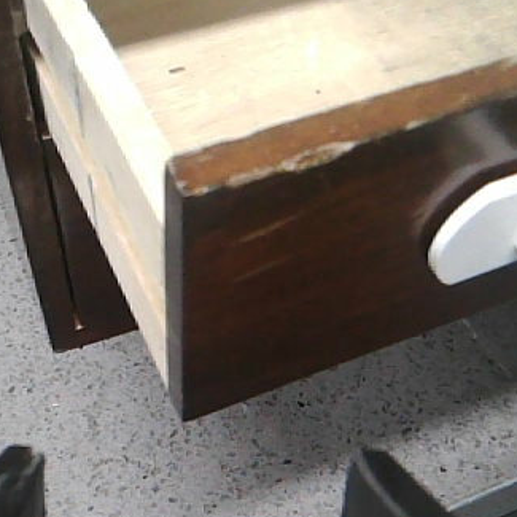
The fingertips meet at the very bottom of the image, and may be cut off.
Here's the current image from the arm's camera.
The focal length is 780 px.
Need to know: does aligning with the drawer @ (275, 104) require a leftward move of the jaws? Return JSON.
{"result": false}
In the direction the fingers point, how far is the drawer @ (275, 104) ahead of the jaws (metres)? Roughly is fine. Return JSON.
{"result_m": 0.17}
